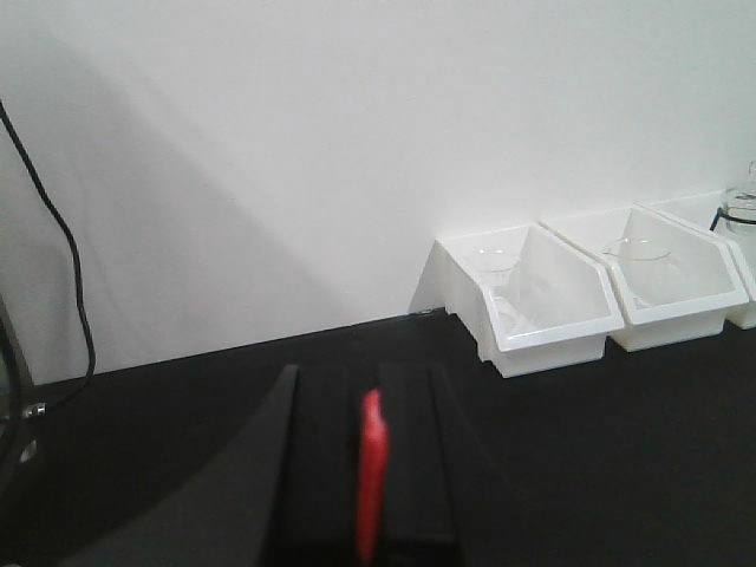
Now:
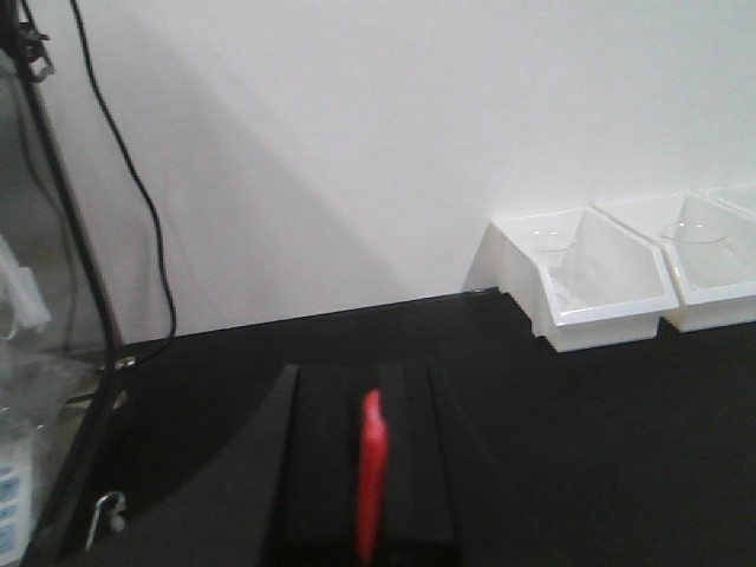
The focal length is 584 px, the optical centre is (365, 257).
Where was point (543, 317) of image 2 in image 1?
[489, 342]
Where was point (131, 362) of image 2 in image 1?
[42, 408]
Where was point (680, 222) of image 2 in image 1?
[625, 238]
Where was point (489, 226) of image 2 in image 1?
[435, 245]
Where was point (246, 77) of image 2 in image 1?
[167, 92]
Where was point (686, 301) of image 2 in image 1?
[632, 321]
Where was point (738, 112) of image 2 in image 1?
[678, 125]
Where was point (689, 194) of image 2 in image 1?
[632, 208]
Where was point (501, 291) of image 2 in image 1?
[448, 311]
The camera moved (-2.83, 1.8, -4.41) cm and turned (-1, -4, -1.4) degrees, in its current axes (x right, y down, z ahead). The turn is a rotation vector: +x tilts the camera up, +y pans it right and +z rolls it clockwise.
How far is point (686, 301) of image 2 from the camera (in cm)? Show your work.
Match in image 1: (632, 321)
Lens distortion: small
Corrected for the turn = (632, 321) rotated by (1, 4, 1.4) degrees = (681, 320)
Disparity in y = 320 - 301 = 19 px
Pixels from centre = 320 - 257 = 63 px
Depth = (focal length · move down - pixels from centre · move ahead) / disparity = (584 · 1.8 - 63 · (-4.41)) / 19 = (1051.2 - (-277.83)) / 19 = 1329.03 / 19 = 69.9 cm
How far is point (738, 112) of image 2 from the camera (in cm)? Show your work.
Match in image 1: (678, 125)
Lens distortion: small
Corrected for the turn = (678, 125) rotated by (1, 4, 1.4) degrees = (738, 117)
Disparity in y = 117 - 112 = 5 px, too small to triangulate
Estimated depth ≈ 86.5 cm
